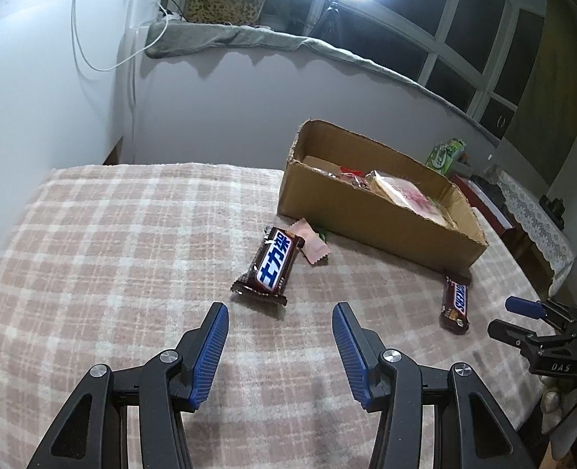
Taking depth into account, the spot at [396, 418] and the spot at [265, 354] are twelve centimetres apart.
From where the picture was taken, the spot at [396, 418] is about five centimetres away.
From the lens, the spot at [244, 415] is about twelve centimetres away.
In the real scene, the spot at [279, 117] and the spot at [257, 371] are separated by sixty-eight centimetres, point to point.
